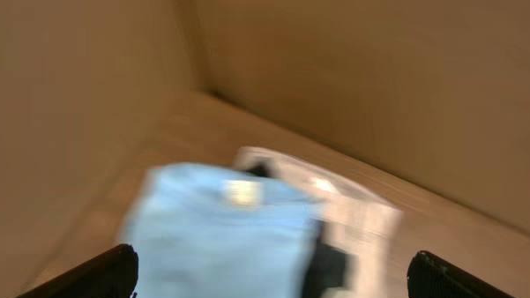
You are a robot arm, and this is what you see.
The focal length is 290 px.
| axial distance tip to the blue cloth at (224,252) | 0.172 m |
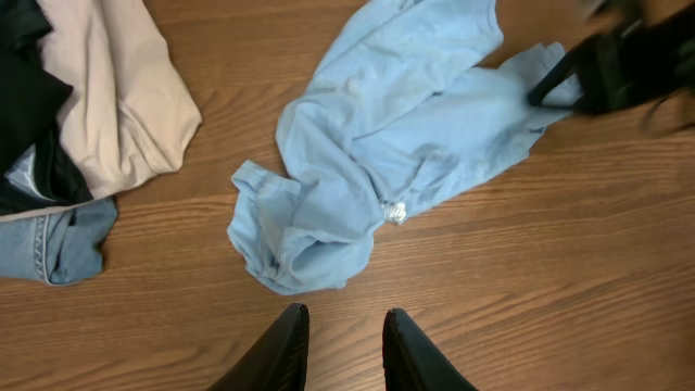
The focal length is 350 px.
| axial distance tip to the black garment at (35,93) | 0.222 m |
